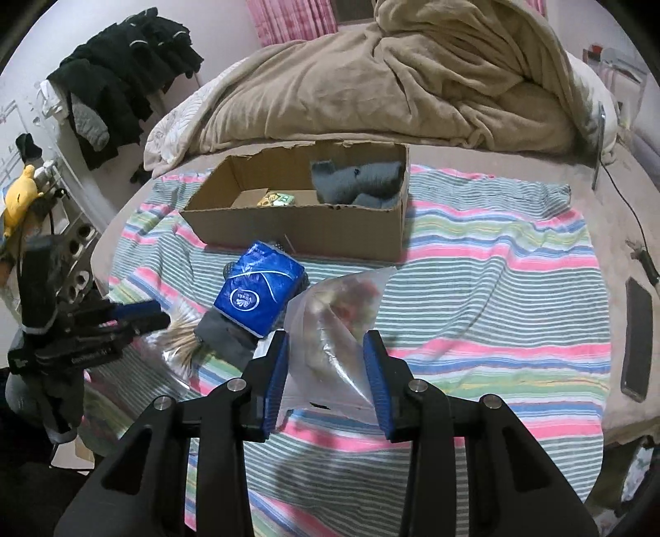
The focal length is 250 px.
Between pixel column 484, row 104 and the blue tissue pack, which is nearer the lens? Answer: blue tissue pack
Need depth of pixel column 206, row 243 from the camera. Use centimetres. Just the number. Answer: 31.3
From the camera's point of view, which is nearer: pixel column 303, row 377 or pixel column 144, row 141? Answer: pixel column 303, row 377
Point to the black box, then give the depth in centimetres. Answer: Not in view
